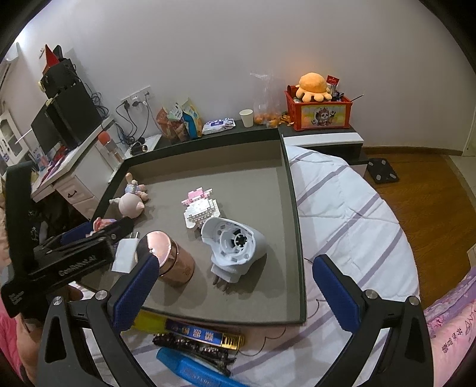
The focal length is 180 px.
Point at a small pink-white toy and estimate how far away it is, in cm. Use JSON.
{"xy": [202, 207], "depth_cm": 21.4}
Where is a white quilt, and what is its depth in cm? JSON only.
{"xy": [346, 222], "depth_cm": 18.9}
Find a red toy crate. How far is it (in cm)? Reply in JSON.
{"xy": [313, 114], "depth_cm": 78.5}
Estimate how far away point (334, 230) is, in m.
0.188
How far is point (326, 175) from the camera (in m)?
0.237
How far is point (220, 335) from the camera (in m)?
0.136
